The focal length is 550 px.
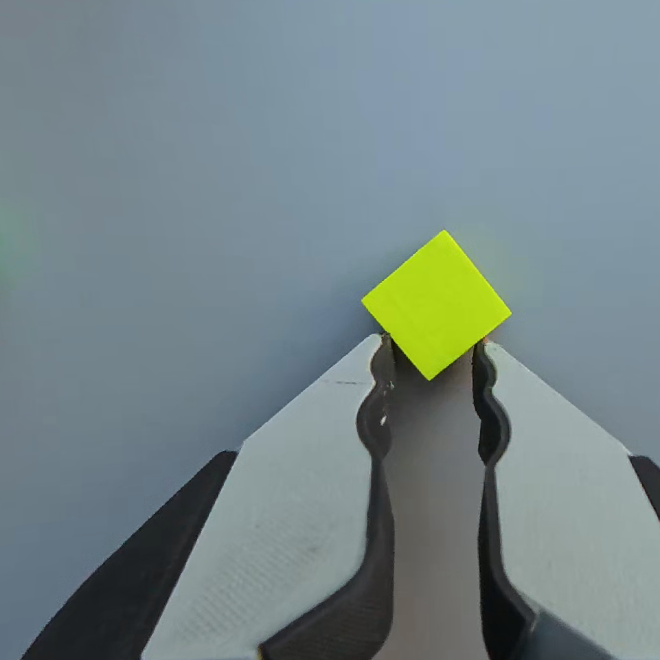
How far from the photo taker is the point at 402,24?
15.1 cm

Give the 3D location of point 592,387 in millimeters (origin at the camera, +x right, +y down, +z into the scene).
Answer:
(77, 17, 149)

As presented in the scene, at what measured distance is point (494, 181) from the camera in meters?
0.149

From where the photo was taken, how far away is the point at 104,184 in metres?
0.175

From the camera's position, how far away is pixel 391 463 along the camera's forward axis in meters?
0.166

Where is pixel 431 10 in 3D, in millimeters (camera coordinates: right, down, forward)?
(28, -79, 148)

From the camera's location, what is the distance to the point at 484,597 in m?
0.074

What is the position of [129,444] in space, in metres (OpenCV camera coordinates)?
(-0.059, 0.037, 0.185)

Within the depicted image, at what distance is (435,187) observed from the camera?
153 mm

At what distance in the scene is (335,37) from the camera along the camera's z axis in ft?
0.509

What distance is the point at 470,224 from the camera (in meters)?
0.152

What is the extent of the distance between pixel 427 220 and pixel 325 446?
0.082 metres

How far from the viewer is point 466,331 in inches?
5.08

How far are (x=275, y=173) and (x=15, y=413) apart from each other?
0.111 m
